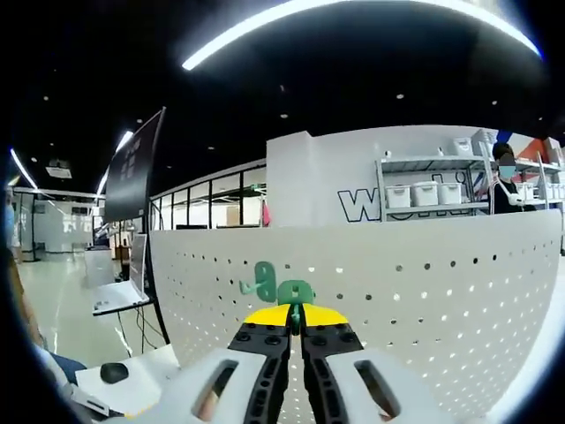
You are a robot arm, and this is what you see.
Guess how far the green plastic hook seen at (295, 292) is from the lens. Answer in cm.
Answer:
around 12.0 centimeters
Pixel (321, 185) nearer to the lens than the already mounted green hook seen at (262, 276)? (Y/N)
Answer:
N
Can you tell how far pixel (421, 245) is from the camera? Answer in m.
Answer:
around 0.126 meters
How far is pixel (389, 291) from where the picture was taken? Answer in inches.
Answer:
around 5.3 inches
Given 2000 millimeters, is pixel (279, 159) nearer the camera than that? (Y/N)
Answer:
N
